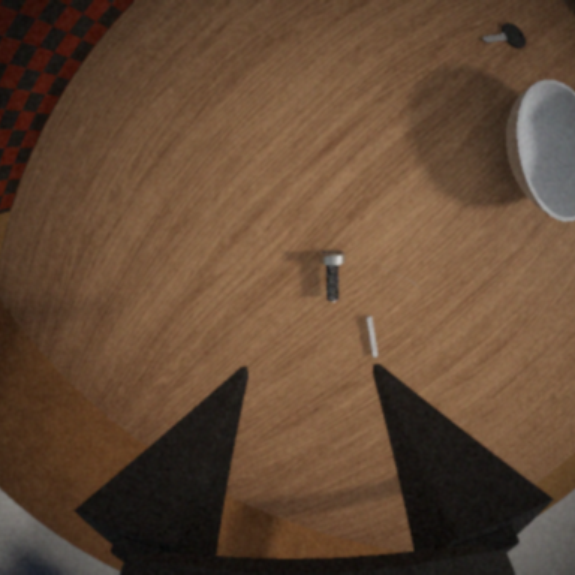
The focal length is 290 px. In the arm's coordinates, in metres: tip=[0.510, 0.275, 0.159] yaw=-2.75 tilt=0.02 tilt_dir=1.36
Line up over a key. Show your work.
Key: at (508, 36)
Where the gripper would land: (310, 286)
Offset right in the image ≈ 0.174 m
Offset up in the image ≈ 0.229 m
Image right, in the arm's axes = (cos(yaw), sin(yaw)) = (cos(-2.75), sin(-2.75)) = (-0.924, -0.382)
Image up, in the arm's axes = (-sin(yaw), cos(yaw)) = (0.382, -0.924)
Move = offset right × image right + offset up × image up = 0.174 × (-0.924, -0.382) + 0.229 × (0.382, -0.924) = (-0.073, -0.278) m
New position = tip + move = (0.510, 0.275) + (-0.073, -0.278) = (0.437, -0.003) m
Length of the move = √((-0.073)² + (-0.278)²) = 0.287 m
Lined up already (within 0.02 m)? 0.287 ≥ 0.02, so no
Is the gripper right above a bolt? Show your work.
Bolt: at (331, 262)
Where the gripper would land: (310, 286)
Offset right in the image ≈ 0.014 m
Offset up in the image ≈ 0.024 m
Image right, in the arm's axes = (cos(yaw), sin(yaw)) = (cos(-2.75), sin(-2.75)) = (-0.924, -0.382)
Image up, in the arm's axes = (-sin(yaw), cos(yaw)) = (0.382, -0.924)
Move = offset right × image right + offset up × image up = 0.014 × (-0.924, -0.382) + 0.024 × (0.382, -0.924) = (-0.004, -0.028) m
New position = tip + move = (0.510, 0.275) + (-0.004, -0.028) = (0.506, 0.247) m
Length of the move = √((-0.004)² + (-0.028)²) = 0.028 m
Lined up (within 0.02 m)? 0.028 ≥ 0.02, so no
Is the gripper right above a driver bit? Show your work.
Driver bit: at (372, 336)
Where the gripper would land: (310, 286)
Offset right in the image ≈ 0.051 m
Offset up in the image ≈ -0.043 m
Image right, in the arm's axes = (cos(yaw), sin(yaw)) = (cos(-2.75), sin(-2.75)) = (-0.924, -0.382)
Image up, in the arm's axes = (-sin(yaw), cos(yaw)) = (0.382, -0.924)
Move = offset right × image right + offset up × image up = 0.051 × (-0.924, -0.382) + (-0.043) × (0.382, -0.924) = (-0.064, 0.020) m
New position = tip + move = (0.510, 0.275) + (-0.064, 0.020) = (0.446, 0.295) m
Length of the move = √((-0.064)² + 0.020²) = 0.067 m
Lined up (within 0.02 m)? 0.067 ≥ 0.02, so no
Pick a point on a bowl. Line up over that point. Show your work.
Bowl: at (554, 150)
Where the gripper would land: (310, 286)
Offset right in the image ≈ 0.221 m
Offset up in the image ≈ 0.129 m
Image right, in the arm's axes = (cos(yaw), sin(yaw)) = (cos(-2.75), sin(-2.75)) = (-0.924, -0.382)
Image up, in the arm's axes = (-sin(yaw), cos(yaw)) = (0.382, -0.924)
Move = offset right × image right + offset up × image up = 0.221 × (-0.924, -0.382) + 0.129 × (0.382, -0.924) = (-0.155, -0.204) m
New position = tip + move = (0.510, 0.275) + (-0.155, -0.204) = (0.355, 0.071) m
Length of the move = √((-0.155)² + (-0.204)²) = 0.256 m
Lined up already (within 0.02 m)? 0.256 ≥ 0.02, so no
